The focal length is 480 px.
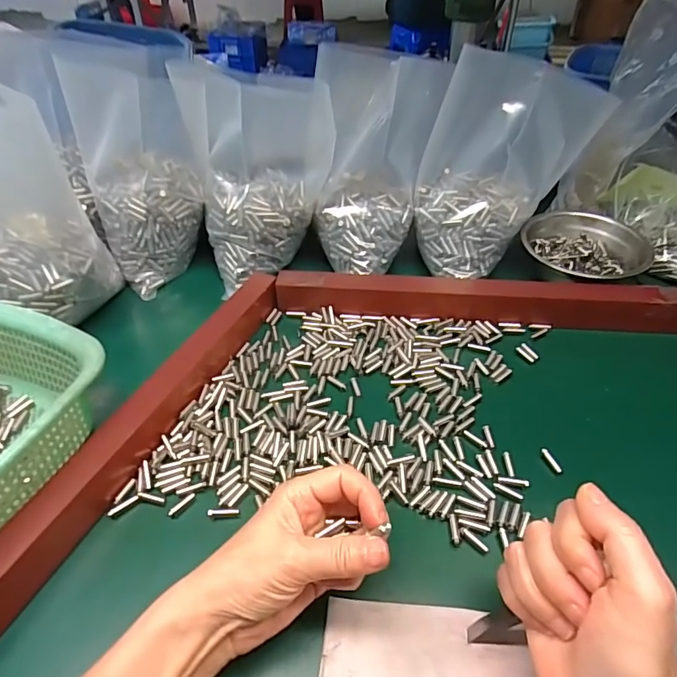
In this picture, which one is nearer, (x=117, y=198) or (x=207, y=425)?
(x=207, y=425)

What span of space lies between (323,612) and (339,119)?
0.430 metres

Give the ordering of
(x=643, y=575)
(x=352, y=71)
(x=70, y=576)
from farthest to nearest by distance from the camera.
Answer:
(x=352, y=71) > (x=70, y=576) > (x=643, y=575)

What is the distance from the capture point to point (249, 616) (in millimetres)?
234

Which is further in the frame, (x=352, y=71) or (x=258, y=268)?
(x=258, y=268)

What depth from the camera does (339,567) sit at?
23.7 cm

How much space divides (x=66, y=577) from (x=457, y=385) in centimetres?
32.2

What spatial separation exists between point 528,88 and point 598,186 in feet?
0.523

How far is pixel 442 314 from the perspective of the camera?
487mm

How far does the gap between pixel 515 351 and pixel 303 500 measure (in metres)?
0.275

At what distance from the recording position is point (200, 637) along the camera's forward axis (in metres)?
0.234

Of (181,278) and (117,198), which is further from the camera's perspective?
(181,278)

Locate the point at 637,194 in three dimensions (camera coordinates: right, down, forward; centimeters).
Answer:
(34.1, -16.5, 54.9)

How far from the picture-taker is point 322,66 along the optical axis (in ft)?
1.510

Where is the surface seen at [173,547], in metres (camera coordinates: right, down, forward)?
(-0.115, 0.146, 0.335)

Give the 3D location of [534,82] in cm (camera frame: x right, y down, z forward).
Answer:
(17.6, -23.0, 43.1)

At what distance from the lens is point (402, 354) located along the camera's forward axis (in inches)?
17.55

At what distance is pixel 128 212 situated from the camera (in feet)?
1.624

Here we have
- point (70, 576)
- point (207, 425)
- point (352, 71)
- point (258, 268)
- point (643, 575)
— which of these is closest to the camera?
point (643, 575)

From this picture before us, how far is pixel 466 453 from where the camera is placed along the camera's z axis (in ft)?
1.220

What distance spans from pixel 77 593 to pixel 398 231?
41.8cm

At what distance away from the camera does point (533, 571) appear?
9.31 inches

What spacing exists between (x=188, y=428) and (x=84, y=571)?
11.7cm
